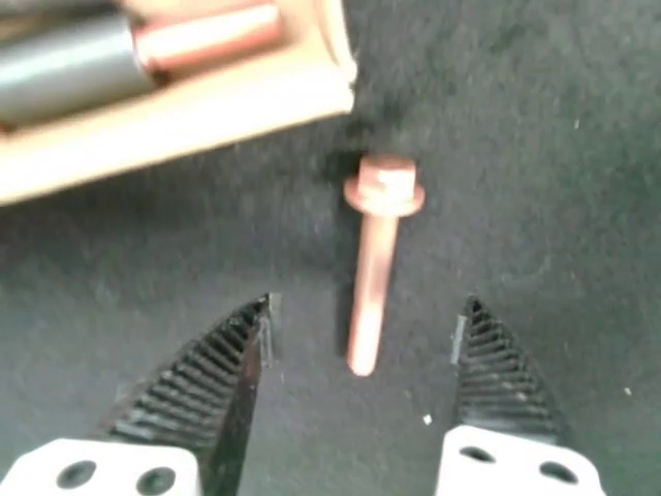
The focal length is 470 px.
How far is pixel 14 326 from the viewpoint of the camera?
164 millimetres

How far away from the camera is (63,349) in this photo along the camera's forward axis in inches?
6.63

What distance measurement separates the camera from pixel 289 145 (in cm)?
13.5

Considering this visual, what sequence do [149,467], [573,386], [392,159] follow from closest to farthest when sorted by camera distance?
[149,467]
[392,159]
[573,386]

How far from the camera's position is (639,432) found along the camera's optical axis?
18.8cm

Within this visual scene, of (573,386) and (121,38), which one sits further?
(573,386)

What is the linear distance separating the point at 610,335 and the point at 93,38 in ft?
0.591

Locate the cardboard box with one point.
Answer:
(177, 114)

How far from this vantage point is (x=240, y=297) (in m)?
0.159

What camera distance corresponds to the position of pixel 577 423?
0.612ft

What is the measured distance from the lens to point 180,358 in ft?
0.325

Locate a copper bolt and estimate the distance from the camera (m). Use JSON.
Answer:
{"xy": [373, 279], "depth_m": 0.147}

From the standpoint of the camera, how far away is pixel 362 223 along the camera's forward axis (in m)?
0.143

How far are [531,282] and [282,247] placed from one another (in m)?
0.083

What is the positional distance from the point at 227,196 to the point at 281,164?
2.0 centimetres

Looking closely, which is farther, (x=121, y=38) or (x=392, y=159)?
(x=392, y=159)

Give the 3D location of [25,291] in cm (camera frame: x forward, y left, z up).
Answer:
(15.7, 10.2, -1.5)

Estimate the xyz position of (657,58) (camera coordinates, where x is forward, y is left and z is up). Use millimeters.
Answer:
(123, -87, 50)

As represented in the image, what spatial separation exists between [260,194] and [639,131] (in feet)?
0.361
